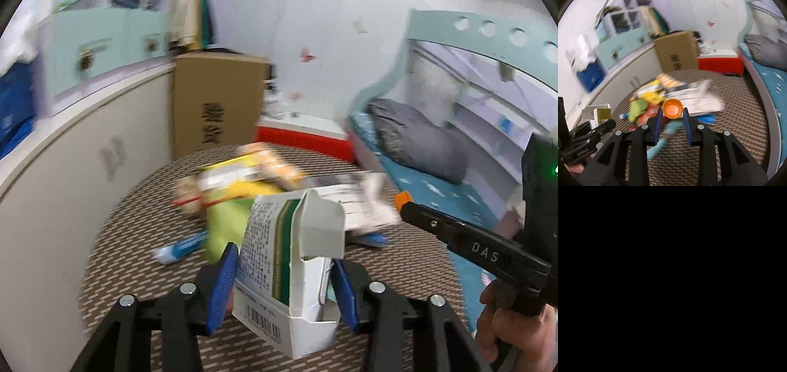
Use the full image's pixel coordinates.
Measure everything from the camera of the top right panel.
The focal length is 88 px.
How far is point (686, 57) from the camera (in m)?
0.987
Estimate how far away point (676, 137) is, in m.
0.200
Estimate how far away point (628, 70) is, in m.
0.708
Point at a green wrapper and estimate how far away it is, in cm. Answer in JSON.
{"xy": [637, 109], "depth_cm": 23.1}
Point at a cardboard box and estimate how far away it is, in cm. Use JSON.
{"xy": [676, 53], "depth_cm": 97.5}
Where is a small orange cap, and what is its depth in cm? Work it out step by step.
Pixel: (672, 110)
Edge pixels: (670, 98), (675, 118)
Apparent size = √((675 − 670)² + (118 − 98)²) = 21 px
Actual size ≈ 3.0 cm
Distance = focal length × actual size / apparent size = 88 × 3.0 / 21 = 12.6 cm
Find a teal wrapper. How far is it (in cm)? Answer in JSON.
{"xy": [672, 127], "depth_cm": 21.5}
